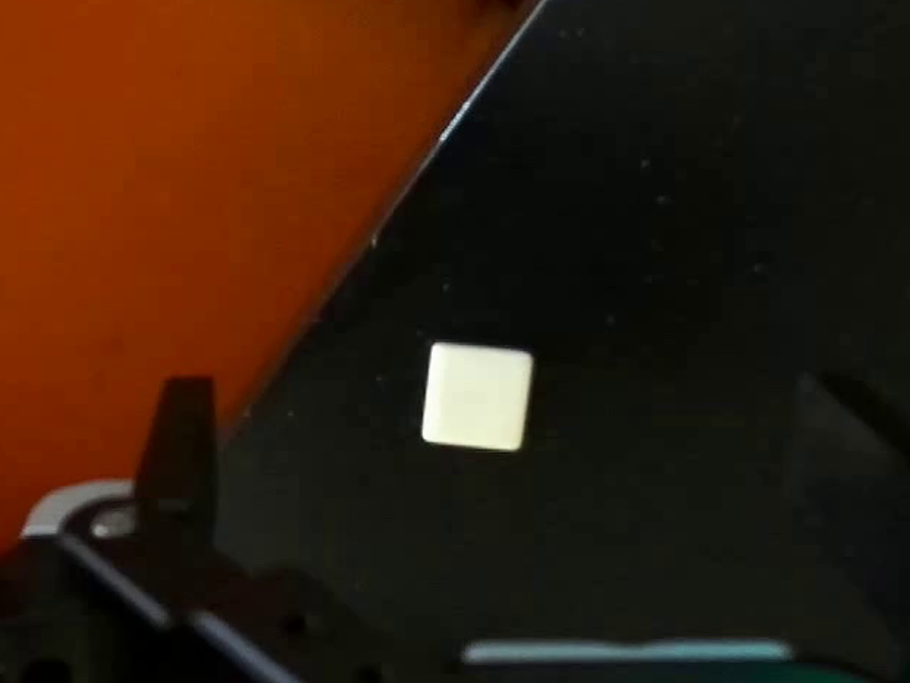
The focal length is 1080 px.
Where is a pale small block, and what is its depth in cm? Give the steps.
Pixel: (479, 382)
Endpoints: (471, 447), (483, 347)
Span in pixels = √((483 − 471)² + (447 − 347)²) = 101 px
True span ≈ 2.0 cm
Depth = focal length × true span / span in pixels = 1080 × 2.0 / 101 = 21.4 cm
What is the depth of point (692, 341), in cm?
20.5
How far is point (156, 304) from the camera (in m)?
0.658
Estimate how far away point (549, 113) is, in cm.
20.0
